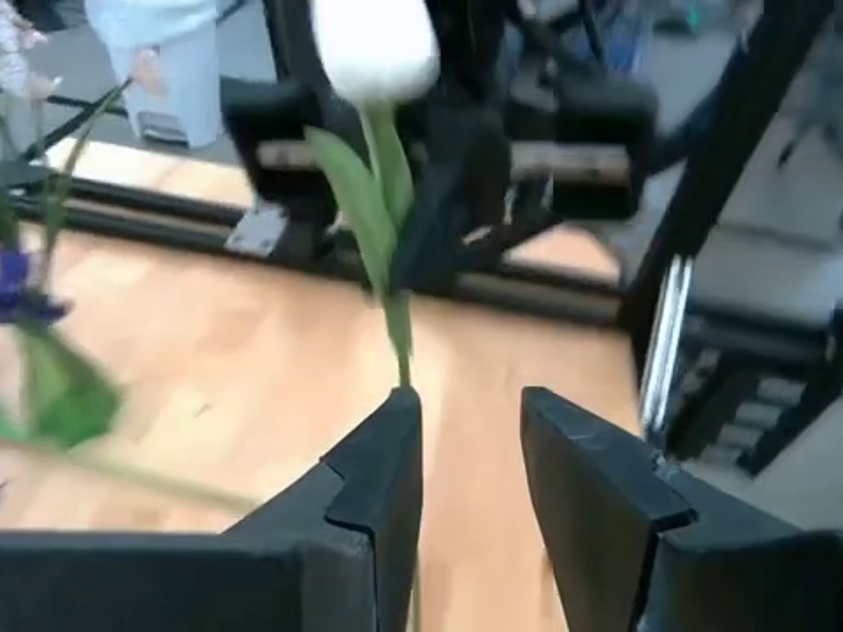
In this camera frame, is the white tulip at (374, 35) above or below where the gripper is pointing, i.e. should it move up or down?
up
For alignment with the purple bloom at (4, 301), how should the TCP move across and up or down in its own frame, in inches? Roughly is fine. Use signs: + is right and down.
[-11, 2]
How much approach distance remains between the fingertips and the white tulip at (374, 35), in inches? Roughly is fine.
4
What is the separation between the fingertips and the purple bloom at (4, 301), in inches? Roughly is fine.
15
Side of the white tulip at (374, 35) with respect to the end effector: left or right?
left
